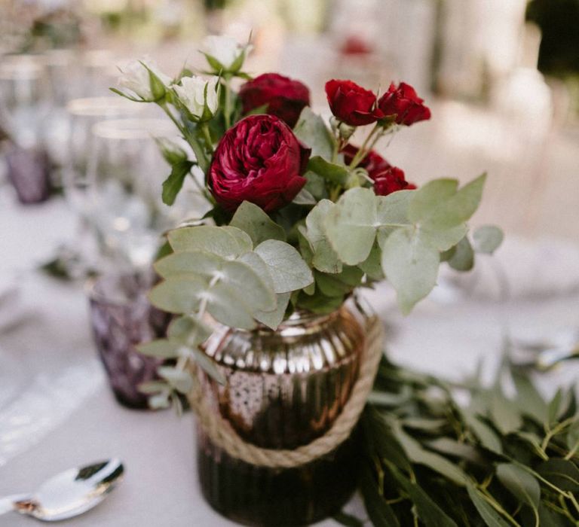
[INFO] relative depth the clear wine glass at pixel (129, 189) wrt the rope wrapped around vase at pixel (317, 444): 28 cm.
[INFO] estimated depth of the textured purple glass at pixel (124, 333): 61 cm.
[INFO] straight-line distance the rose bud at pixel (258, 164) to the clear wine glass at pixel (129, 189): 38 cm.
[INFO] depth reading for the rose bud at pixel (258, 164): 45 cm.
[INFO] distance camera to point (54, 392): 66 cm.
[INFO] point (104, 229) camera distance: 80 cm.
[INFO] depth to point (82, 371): 70 cm.
